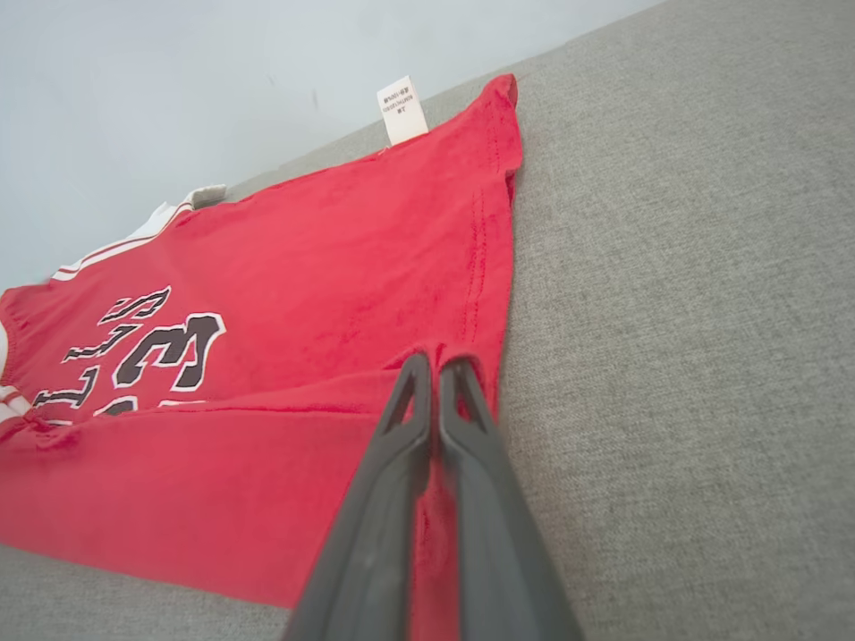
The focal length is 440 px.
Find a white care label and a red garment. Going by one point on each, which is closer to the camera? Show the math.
White care label: pixel (404, 119), depth ~ 26.2 cm
Red garment: pixel (313, 280), depth ~ 22.5 cm
Comparison: 22.5 < 26.2
Answer: red garment
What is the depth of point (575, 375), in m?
0.15
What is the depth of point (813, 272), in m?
0.14
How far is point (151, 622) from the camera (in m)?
0.16
